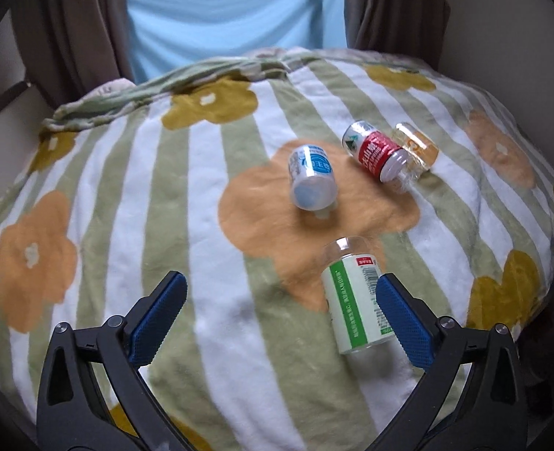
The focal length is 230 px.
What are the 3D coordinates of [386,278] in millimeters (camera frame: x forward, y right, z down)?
(105, 55, 28)

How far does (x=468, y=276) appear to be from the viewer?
0.21 meters

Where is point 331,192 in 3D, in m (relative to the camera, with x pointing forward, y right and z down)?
(0.280, 0.069, -0.041)

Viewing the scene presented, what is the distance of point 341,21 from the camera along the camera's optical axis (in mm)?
773

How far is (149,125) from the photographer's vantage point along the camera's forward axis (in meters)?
0.44

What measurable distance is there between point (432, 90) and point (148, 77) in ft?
3.86

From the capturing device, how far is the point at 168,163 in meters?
0.37

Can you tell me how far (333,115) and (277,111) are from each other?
0.12m

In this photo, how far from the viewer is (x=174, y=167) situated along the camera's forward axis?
0.37 m

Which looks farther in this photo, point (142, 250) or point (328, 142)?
point (328, 142)

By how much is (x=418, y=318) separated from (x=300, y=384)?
161mm

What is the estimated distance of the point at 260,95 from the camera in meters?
0.48

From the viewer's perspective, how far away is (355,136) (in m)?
0.31

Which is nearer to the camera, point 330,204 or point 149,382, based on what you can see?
point 149,382

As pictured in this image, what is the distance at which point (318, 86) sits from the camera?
48.8 cm

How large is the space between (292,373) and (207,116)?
0.49 meters

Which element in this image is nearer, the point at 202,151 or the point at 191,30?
the point at 202,151

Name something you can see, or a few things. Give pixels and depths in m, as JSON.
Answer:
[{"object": "striped flower blanket", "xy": [135, 213], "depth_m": 0.315}]
